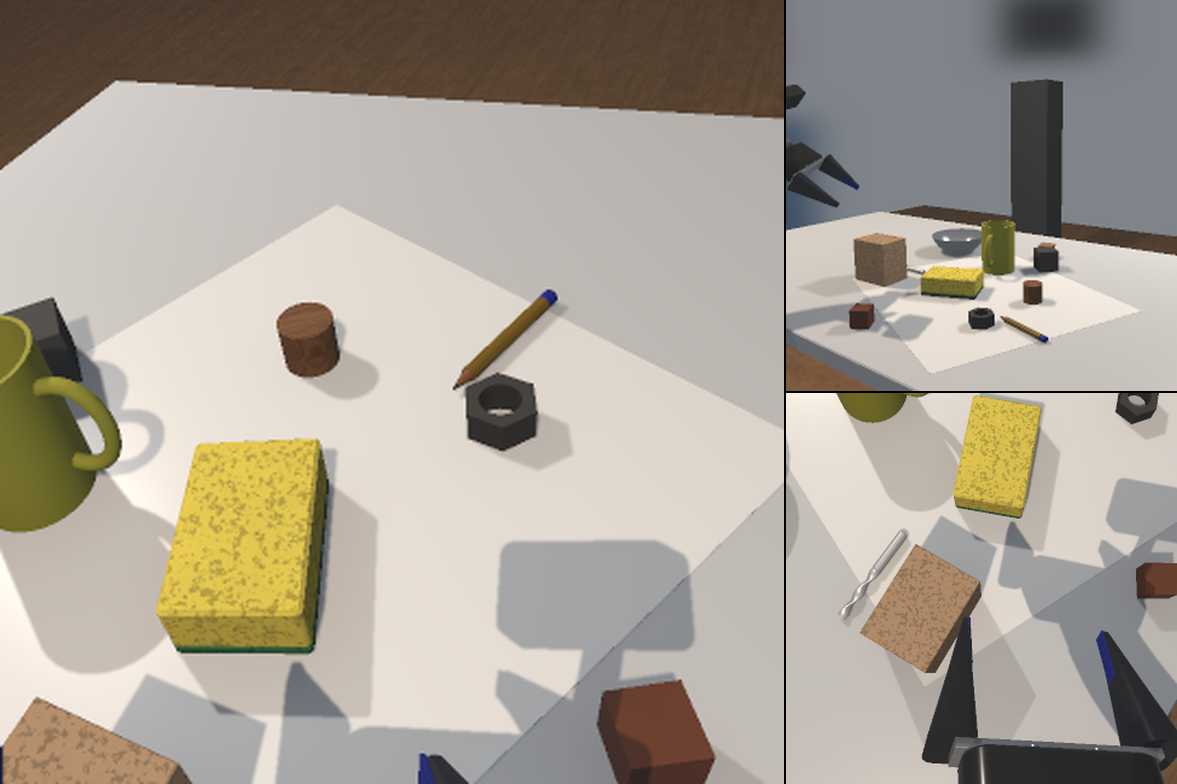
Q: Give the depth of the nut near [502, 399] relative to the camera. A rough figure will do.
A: approximately 20 inches
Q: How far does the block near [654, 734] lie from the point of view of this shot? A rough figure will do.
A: approximately 13 inches
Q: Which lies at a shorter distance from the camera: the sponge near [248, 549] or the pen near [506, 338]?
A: the sponge
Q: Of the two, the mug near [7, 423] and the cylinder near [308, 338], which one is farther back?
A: the cylinder
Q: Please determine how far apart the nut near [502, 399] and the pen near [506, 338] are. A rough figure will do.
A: approximately 2 inches
